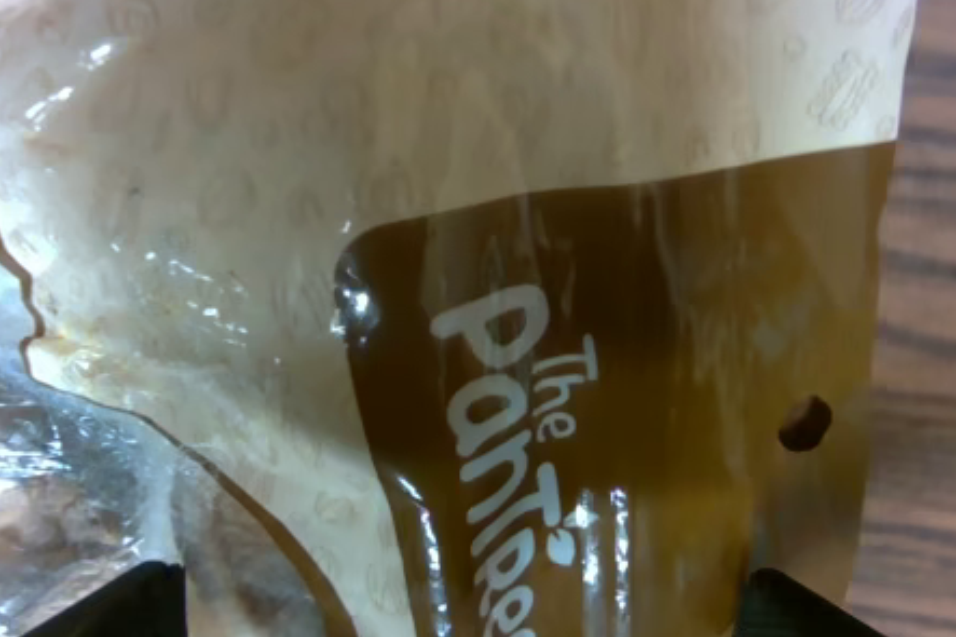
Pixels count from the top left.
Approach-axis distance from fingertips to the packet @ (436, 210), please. That'd be 0.4 inches.
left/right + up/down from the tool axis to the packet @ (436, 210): Jog 0.1 inches left and 2.0 inches up.
